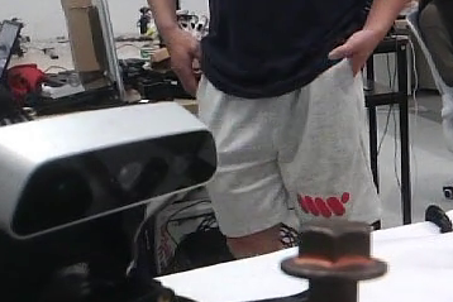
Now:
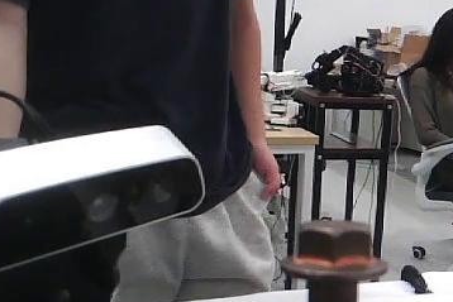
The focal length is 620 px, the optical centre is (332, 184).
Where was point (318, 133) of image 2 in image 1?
hidden
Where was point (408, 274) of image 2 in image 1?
[432, 215]
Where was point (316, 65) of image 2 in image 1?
hidden
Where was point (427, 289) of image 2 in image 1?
[452, 228]
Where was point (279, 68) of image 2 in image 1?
hidden
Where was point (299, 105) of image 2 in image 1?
hidden
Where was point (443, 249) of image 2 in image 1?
out of view
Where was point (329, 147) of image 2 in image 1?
hidden
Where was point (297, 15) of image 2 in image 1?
out of view
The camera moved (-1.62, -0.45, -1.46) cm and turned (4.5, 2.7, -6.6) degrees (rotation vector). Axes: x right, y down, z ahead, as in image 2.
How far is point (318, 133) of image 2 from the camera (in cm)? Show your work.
Match in image 1: hidden, so can't triangulate
Estimated depth ≈ 206.4 cm
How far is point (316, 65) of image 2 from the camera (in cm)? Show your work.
Match in image 1: hidden, so can't triangulate
Estimated depth ≈ 213.4 cm
